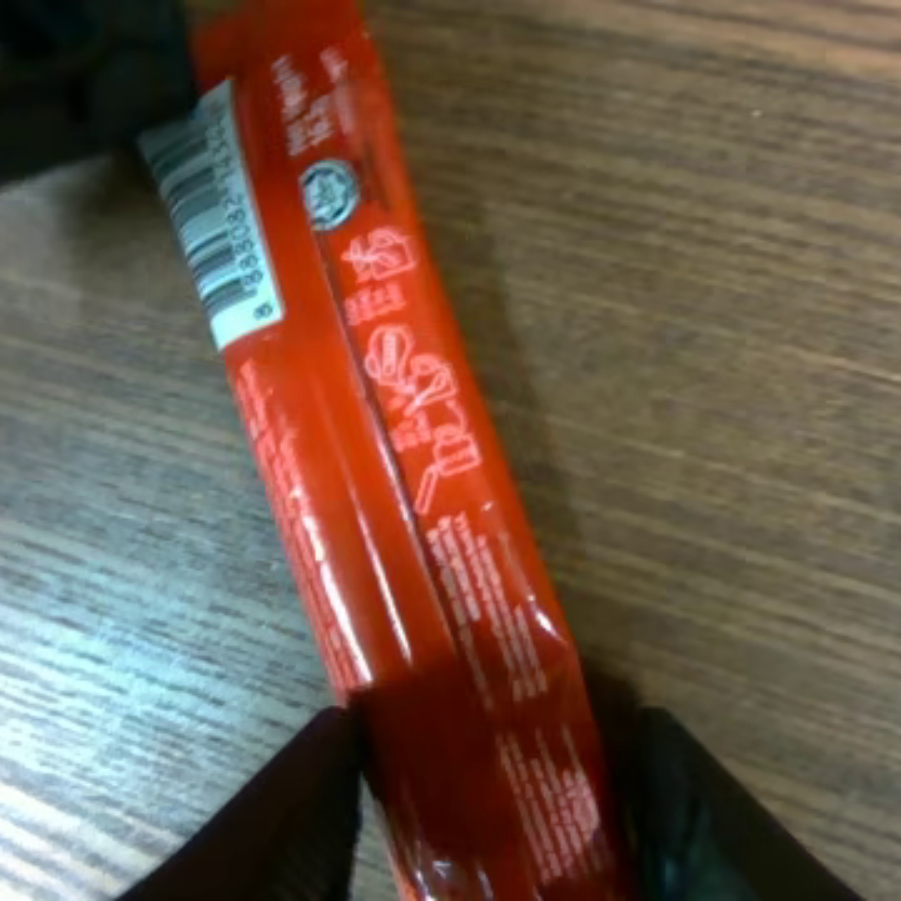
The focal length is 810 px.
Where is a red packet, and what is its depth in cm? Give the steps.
Position in the image: (281, 171)
Endpoints: (274, 503), (492, 431)
Span in pixels = √((492 - 274)² + (503 - 431)²) = 230 px
True span ≈ 2.6 cm
Depth = focal length × true span / span in pixels = 810 × 2.6 / 230 = 9.2 cm
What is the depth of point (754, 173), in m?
0.092
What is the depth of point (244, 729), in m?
0.109
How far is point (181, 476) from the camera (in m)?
0.109
